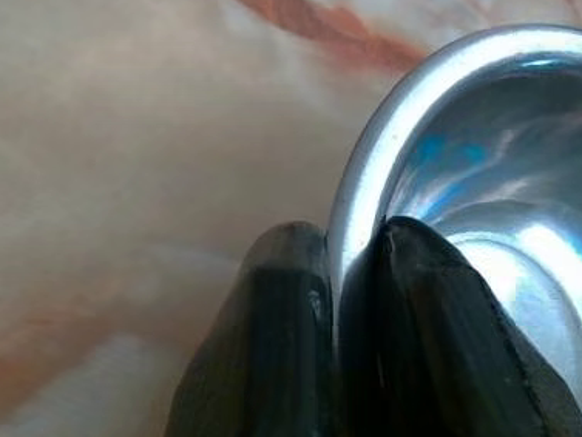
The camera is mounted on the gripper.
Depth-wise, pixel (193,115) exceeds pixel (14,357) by 0.036 meters.
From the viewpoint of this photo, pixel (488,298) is 0.073 meters away.
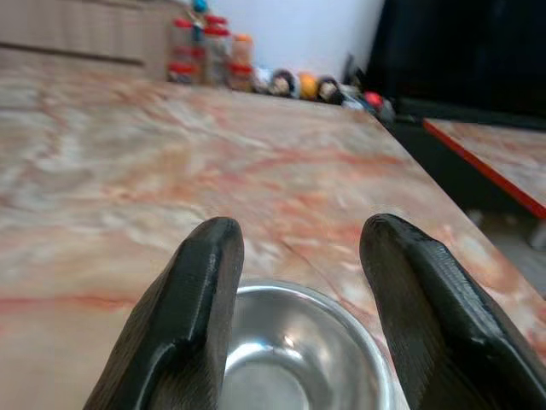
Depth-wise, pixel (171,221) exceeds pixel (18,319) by 0.119 meters.
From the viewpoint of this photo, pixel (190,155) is 0.508 meters away.
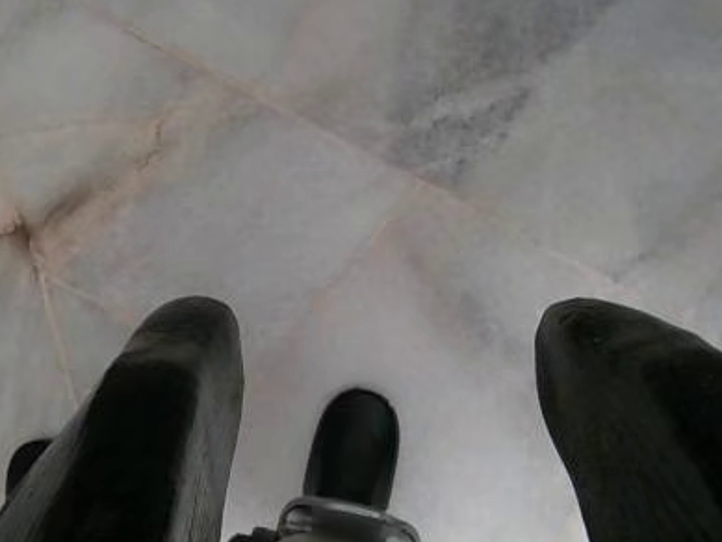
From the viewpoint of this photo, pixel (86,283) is 0.675 meters away.
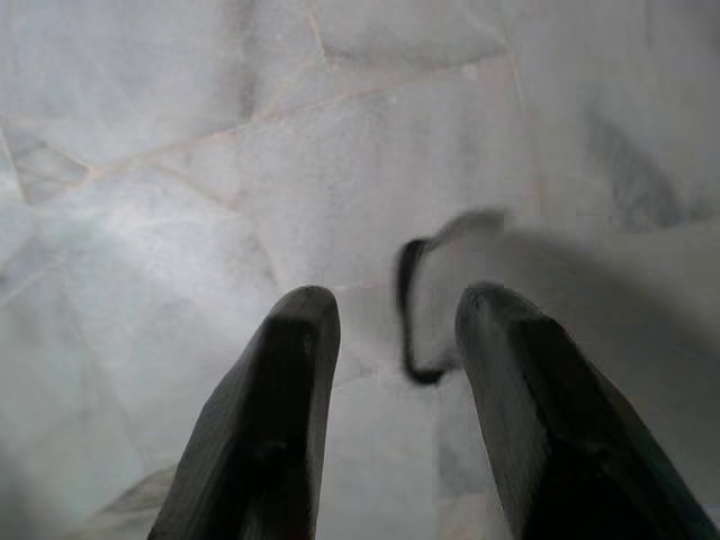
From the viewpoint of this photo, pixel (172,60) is 0.631 meters away.
